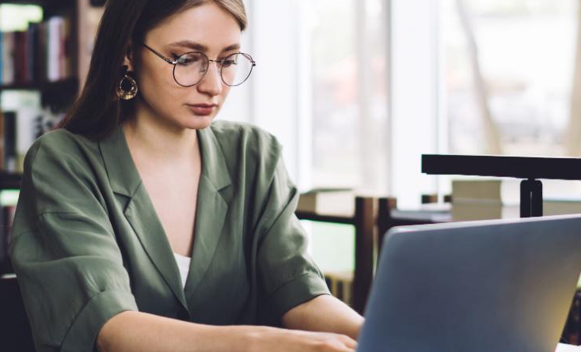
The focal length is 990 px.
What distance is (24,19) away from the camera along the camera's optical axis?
453 cm

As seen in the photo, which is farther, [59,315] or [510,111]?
[510,111]

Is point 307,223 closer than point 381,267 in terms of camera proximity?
No

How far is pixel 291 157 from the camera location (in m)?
4.12

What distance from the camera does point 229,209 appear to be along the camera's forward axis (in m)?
1.85

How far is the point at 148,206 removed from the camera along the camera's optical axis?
173 cm

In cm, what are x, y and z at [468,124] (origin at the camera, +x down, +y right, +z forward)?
(-25, 86, 474)

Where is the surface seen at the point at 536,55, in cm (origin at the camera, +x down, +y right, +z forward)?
(-59, 120, 478)

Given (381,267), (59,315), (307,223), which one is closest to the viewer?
(381,267)

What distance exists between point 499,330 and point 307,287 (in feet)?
2.28

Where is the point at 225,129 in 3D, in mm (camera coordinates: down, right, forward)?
(-92, -129, 1963)

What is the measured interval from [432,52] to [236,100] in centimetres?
97

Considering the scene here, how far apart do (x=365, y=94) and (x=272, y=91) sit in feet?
3.30

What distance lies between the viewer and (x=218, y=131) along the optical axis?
1952 mm

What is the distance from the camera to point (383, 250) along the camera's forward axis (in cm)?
94

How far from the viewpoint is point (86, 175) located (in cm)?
169

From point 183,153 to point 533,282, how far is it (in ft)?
2.93

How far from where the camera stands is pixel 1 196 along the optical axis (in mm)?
4722

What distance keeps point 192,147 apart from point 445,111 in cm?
181

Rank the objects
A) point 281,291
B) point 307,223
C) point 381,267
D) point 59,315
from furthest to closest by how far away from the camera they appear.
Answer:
1. point 307,223
2. point 281,291
3. point 59,315
4. point 381,267

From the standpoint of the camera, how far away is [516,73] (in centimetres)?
480

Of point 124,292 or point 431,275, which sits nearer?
point 431,275

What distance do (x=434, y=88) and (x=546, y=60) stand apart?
4.66 ft
